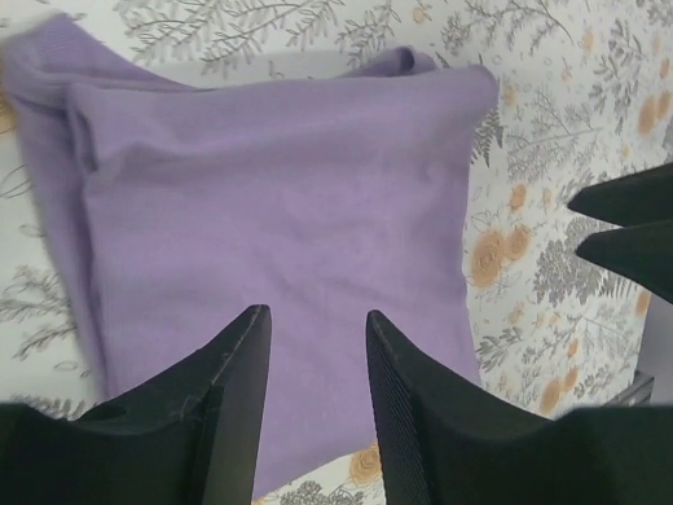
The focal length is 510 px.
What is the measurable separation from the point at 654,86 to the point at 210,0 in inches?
19.32

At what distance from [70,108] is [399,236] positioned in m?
0.178

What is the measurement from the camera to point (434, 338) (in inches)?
12.94

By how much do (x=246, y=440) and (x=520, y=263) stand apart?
1.198 feet

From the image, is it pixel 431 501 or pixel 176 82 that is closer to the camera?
pixel 431 501

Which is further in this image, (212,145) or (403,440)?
(212,145)

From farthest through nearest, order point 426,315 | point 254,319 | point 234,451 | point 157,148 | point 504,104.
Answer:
1. point 504,104
2. point 426,315
3. point 157,148
4. point 254,319
5. point 234,451

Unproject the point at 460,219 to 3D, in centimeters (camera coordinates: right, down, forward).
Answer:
(7.7, -2.1, 31.9)

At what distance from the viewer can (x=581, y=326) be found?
538 mm

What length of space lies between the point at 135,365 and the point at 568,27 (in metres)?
0.395

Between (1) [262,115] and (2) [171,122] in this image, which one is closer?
(2) [171,122]

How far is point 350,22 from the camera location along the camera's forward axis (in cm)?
26.5

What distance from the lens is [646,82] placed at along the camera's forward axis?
510 millimetres

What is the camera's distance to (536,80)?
387mm

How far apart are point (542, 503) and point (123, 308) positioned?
195 mm

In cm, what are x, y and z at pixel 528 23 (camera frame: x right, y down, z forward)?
(13.7, -16.3, 36.5)

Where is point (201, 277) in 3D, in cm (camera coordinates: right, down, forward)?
(-5.9, 1.1, 22.0)

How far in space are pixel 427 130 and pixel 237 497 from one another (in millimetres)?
214

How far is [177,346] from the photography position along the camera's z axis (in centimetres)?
22.2

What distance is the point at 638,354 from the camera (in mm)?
724

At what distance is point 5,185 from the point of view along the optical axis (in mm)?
181

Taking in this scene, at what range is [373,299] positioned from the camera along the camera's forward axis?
28.8 cm

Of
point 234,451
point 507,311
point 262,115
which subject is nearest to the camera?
point 234,451
